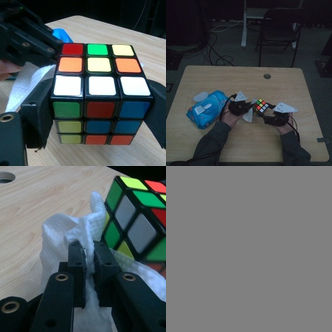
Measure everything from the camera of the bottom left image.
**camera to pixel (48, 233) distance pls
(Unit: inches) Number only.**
5.1

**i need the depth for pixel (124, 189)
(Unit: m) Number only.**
0.121

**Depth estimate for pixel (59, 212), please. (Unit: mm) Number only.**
261

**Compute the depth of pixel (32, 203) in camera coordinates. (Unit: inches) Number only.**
10.3

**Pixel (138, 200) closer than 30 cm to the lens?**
yes

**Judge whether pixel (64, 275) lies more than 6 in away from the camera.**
no

